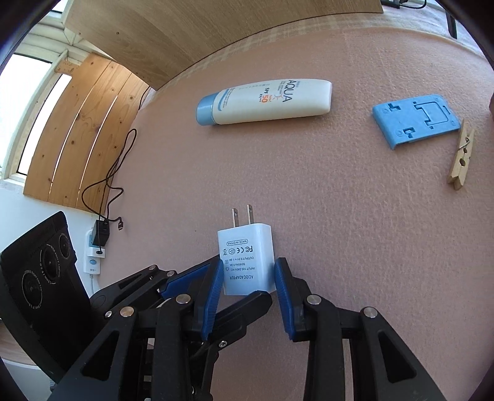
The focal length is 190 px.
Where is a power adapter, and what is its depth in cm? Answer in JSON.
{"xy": [246, 247], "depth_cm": 11.8}
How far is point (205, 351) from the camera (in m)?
0.070
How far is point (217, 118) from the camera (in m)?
0.173
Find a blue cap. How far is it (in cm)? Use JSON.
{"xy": [204, 107], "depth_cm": 17.8}
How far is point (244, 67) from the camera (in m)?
0.204
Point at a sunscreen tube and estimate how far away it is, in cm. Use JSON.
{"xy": [275, 99], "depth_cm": 13.3}
